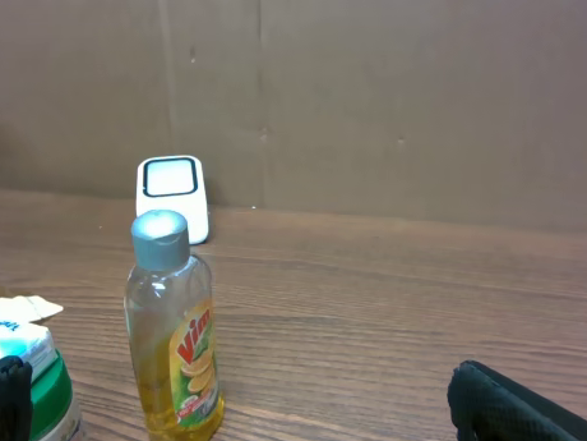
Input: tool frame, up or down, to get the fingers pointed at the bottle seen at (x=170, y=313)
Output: down
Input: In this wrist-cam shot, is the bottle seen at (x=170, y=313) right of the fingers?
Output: no
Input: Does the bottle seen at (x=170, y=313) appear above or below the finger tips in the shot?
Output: above
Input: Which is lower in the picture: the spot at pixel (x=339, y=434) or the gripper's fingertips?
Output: the spot at pixel (x=339, y=434)
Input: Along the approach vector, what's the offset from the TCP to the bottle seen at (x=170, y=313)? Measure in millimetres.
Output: 122
